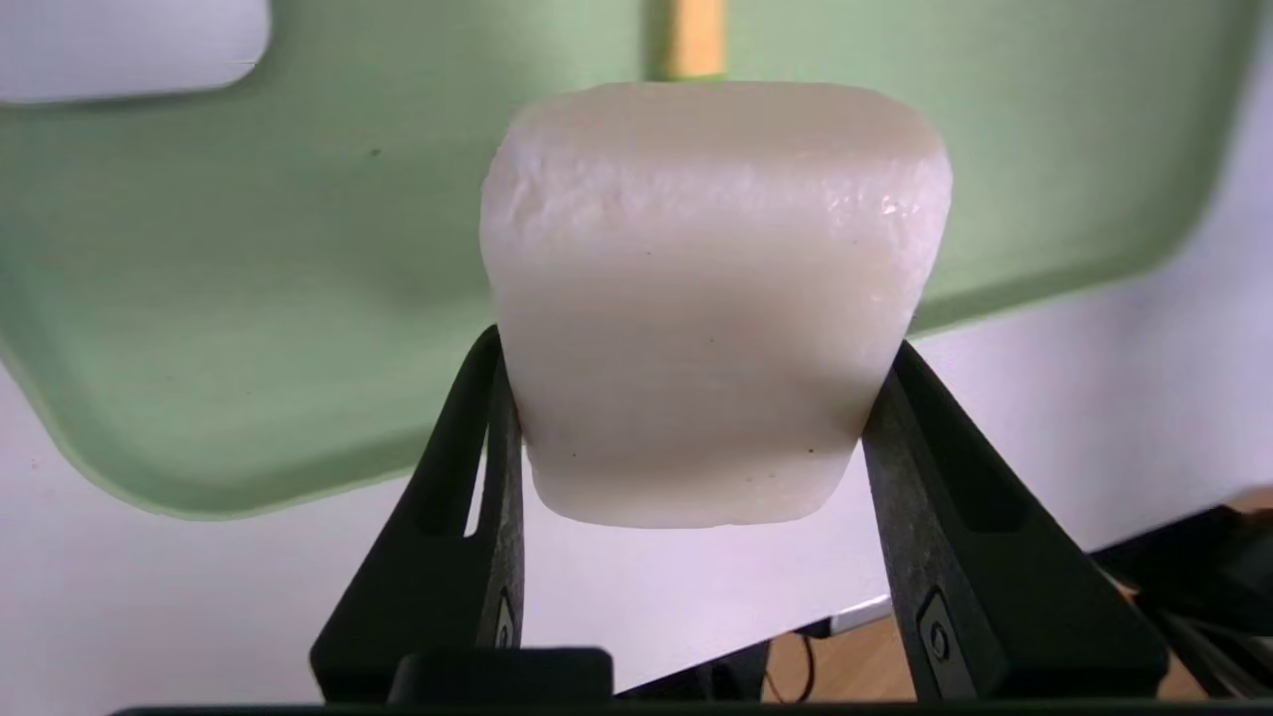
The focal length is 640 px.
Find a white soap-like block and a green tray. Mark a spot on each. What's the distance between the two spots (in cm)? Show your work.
White soap-like block: at (711, 299), depth ≈ 8.6 cm
Green tray: at (199, 299), depth ≈ 16.3 cm
Difference in the image plane ≈ 12.1 cm
Depth difference = 16.3 − 8.6 = 7.7 cm
Distance = √(difference in the image plane² + depth difference²) = √(12.1² + 7.7²) = 14.3 cm
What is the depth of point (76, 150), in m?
0.14
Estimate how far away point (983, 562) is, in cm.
7.1
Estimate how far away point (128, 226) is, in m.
0.15
